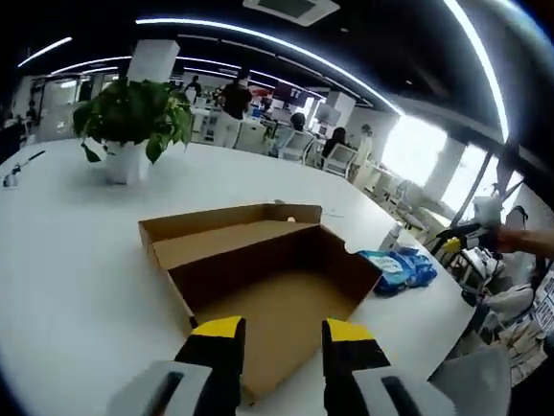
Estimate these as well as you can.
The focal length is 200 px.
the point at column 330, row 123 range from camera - 3.542 m.
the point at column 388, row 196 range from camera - 3.753 m.
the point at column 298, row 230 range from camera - 0.348 m.
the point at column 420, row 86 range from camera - 2.637 m.
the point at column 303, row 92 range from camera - 2.935 m.
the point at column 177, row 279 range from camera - 0.208 m.
